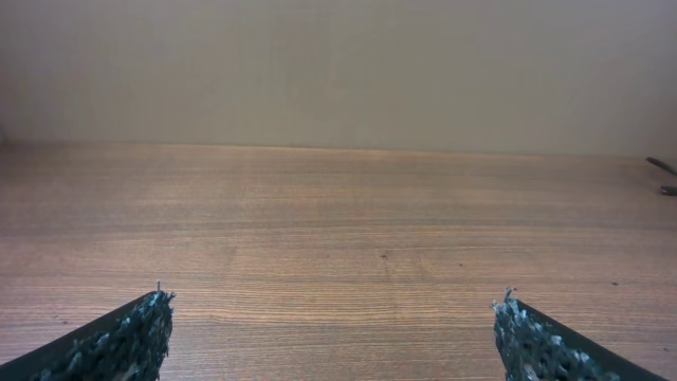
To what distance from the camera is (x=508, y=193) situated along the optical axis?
0.513 m

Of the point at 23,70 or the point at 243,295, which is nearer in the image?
the point at 243,295

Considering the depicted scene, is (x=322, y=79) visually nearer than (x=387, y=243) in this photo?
No

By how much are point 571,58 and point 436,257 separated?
1.453ft

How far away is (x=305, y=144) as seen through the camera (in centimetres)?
62.6

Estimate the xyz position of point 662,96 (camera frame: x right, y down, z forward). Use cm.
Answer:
(56.9, -16.7, 59.7)

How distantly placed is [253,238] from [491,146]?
18.71 inches

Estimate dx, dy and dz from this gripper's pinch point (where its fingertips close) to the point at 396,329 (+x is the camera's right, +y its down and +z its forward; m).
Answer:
(0.050, 0.085, 0.199)

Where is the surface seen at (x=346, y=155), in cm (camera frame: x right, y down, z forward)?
(1.2, -6.4, 60.1)

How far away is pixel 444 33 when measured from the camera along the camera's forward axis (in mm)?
537

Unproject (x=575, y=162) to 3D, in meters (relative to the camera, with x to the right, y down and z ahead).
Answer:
(0.437, -0.054, 0.627)

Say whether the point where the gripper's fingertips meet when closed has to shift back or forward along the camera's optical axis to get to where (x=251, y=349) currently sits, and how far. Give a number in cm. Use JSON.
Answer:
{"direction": "forward", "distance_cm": 17.6}

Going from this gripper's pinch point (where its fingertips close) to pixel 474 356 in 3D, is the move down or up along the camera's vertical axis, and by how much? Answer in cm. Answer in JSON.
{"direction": "down", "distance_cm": 10.0}

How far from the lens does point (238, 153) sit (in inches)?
22.99

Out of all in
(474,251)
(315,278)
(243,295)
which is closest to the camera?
(243,295)

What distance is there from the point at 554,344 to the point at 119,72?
2.189 feet

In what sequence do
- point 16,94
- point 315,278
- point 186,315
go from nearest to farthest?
point 186,315 < point 315,278 < point 16,94

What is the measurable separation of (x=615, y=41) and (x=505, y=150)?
233 mm

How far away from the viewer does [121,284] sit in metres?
0.322

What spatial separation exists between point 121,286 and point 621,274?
51.5cm

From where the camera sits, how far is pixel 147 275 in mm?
333

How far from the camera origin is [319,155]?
23.46 inches

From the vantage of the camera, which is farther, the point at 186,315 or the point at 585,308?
the point at 585,308

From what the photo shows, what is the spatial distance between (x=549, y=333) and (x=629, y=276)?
40.3 cm

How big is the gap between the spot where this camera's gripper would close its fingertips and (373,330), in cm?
21.8

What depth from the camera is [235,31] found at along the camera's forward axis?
1.735 ft

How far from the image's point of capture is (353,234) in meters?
0.409
